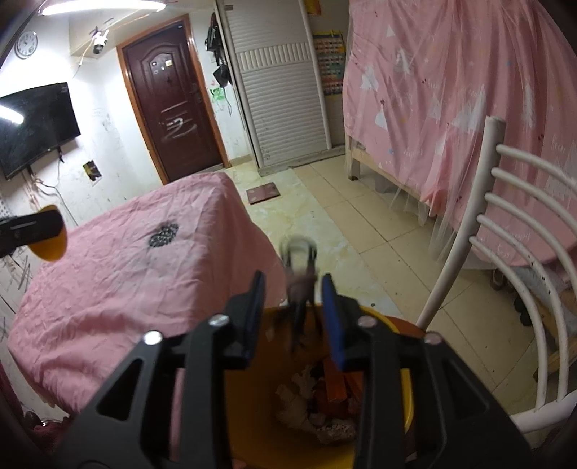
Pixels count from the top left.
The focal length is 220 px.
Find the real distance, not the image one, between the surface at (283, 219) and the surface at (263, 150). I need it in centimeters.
roughly 85.1 cm
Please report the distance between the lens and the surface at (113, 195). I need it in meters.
The surface at (113, 195) sits about 1.669 m away.
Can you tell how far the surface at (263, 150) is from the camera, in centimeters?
It's roughly 201.7 cm from the lens.
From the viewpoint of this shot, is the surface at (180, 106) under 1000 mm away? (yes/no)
No
